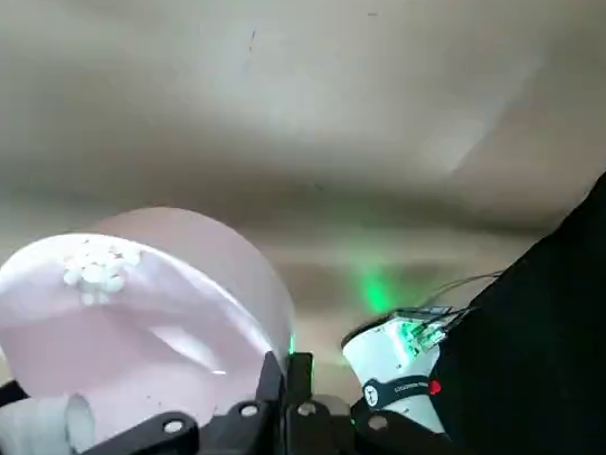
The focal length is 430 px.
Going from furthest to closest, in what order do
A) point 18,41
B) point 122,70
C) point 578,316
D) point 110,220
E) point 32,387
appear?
point 578,316 → point 122,70 → point 18,41 → point 32,387 → point 110,220

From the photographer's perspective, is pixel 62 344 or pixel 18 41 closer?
pixel 62 344

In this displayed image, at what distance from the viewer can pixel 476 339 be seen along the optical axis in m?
0.82

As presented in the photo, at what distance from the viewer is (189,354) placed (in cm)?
21.1

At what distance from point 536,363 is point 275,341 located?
750 millimetres

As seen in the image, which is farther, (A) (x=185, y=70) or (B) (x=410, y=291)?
(B) (x=410, y=291)

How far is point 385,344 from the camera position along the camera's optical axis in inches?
31.23

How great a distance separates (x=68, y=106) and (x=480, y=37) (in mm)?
380

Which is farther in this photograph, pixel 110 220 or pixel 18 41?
pixel 18 41

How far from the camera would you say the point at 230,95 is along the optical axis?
1.275 feet

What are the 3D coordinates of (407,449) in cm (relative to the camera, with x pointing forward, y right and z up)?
(9.2, 2.2, -4.7)

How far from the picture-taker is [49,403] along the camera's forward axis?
178 millimetres

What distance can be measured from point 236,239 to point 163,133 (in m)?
0.28

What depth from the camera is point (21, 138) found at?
36.4 centimetres

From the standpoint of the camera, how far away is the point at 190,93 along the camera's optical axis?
376 mm

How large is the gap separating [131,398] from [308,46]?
11.99 inches

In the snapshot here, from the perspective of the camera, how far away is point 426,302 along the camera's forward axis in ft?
2.78

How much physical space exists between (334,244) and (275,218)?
115 millimetres

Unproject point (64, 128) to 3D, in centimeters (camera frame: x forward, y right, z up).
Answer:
(36.8, -20.2, 8.4)

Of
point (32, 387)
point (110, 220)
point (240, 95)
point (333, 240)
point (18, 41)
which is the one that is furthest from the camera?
point (333, 240)

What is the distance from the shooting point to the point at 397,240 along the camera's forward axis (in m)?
0.65

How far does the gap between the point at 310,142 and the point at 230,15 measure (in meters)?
0.16

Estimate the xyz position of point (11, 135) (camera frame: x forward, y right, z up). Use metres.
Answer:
(0.361, -0.241, 0.076)
